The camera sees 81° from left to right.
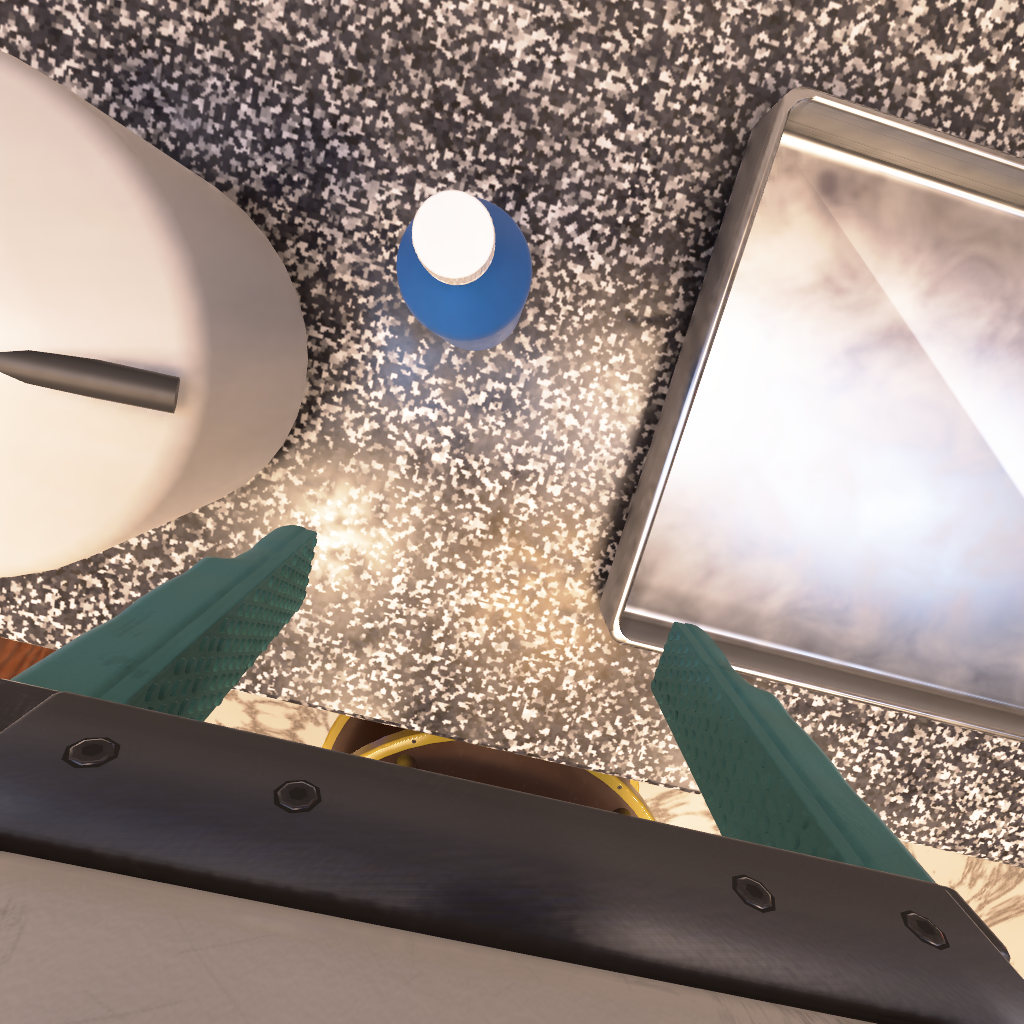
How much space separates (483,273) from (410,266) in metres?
0.05

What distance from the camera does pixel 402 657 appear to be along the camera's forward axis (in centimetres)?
50.5

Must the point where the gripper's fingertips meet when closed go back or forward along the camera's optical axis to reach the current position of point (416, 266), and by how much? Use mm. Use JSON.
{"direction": "forward", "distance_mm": 93}

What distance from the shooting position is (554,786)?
79.9cm

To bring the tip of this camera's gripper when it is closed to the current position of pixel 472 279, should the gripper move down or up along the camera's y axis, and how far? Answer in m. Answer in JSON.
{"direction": "up", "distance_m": 0.126}

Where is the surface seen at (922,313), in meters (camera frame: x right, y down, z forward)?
(0.298, -0.144, 0.435)

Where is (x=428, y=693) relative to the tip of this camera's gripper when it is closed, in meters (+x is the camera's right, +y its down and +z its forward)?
(-0.065, 0.125, 0.330)

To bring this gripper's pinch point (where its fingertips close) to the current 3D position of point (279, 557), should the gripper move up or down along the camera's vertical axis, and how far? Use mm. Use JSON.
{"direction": "up", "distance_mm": 19}

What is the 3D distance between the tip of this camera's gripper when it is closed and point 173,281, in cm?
20.2

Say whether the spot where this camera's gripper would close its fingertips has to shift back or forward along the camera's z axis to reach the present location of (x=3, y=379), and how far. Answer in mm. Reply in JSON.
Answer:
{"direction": "forward", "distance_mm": 47}

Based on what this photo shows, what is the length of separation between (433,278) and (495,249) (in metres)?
0.03

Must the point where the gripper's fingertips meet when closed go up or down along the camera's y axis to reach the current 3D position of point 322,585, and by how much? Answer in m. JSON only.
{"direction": "down", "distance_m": 0.029}

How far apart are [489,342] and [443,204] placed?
0.14 m

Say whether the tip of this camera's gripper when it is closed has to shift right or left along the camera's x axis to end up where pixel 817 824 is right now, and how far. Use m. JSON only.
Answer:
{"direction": "right", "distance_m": 0.059}

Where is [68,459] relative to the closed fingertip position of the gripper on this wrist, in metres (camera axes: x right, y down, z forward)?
(-0.181, -0.053, 0.070)

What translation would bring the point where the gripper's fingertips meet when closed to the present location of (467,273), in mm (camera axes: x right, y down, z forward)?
(-11, -123, 49)

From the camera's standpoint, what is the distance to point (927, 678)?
50.1 centimetres

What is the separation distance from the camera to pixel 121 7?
39.7cm

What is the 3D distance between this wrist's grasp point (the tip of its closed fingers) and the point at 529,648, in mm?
335

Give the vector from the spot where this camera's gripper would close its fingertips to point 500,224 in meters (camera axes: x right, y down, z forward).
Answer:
(0.001, -0.165, 0.097)
